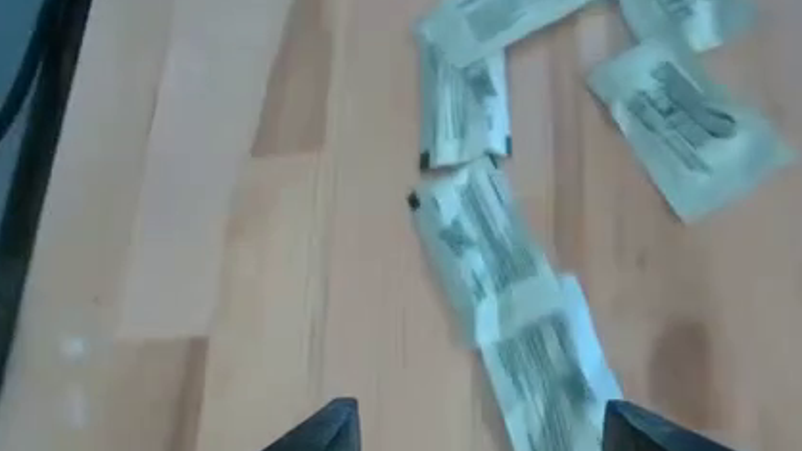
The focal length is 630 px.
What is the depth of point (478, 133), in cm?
21.2
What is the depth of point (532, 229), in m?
0.197
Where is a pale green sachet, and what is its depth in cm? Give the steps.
Position in the image: (712, 150)
Endpoints: (638, 154), (723, 92)
Span in pixels = sqrt((723 - 638)**2 + (154 - 92)**2) = 105 px
Physical span ~ 3.2 cm
Distance from the camera = focal length * physical span / span in pixels = 630 * 3.2 / 105 = 19.2 cm
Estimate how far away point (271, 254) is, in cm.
22.4
